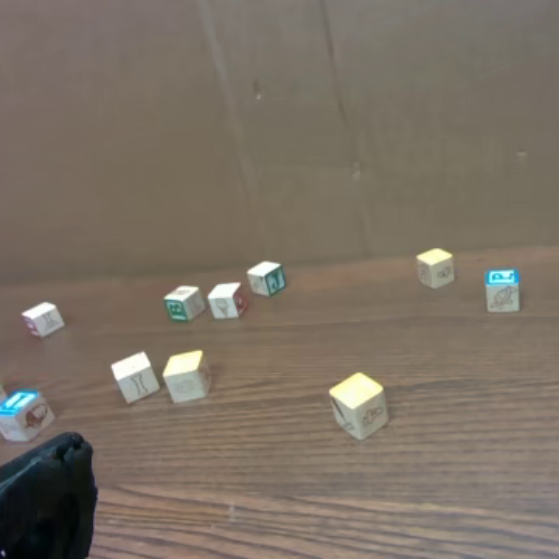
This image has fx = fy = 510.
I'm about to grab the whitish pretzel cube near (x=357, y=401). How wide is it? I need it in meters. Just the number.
0.040

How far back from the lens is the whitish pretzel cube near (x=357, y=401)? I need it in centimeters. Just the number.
35.1

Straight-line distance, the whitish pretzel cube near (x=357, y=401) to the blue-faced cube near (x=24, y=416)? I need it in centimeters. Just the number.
29.2

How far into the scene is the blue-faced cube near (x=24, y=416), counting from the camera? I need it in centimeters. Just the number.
42.2

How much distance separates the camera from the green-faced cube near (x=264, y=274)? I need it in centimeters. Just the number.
58.4

